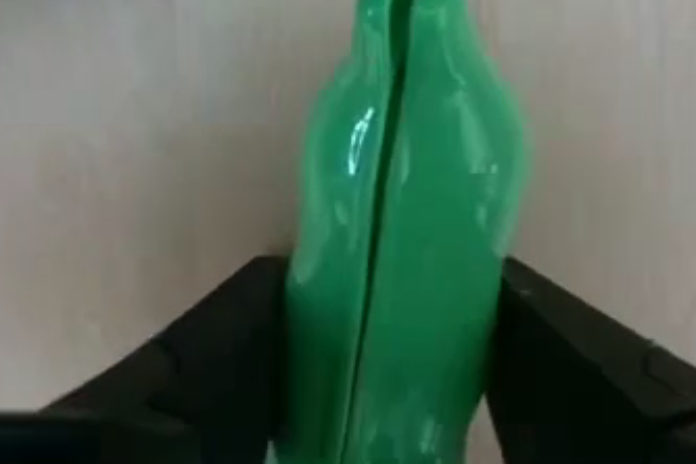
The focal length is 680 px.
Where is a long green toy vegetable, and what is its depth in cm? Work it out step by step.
Pixel: (402, 166)
Endpoints: (293, 248), (500, 278)
Size in pixels = √((500 − 293)² + (278 − 248)²) = 209 px
Actual size ≈ 2.6 cm
Distance = focal length × actual size / size in pixels = 680 × 2.6 / 209 = 8.5 cm
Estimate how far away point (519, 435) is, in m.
0.08
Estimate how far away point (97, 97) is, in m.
0.10
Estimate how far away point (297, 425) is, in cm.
8.5
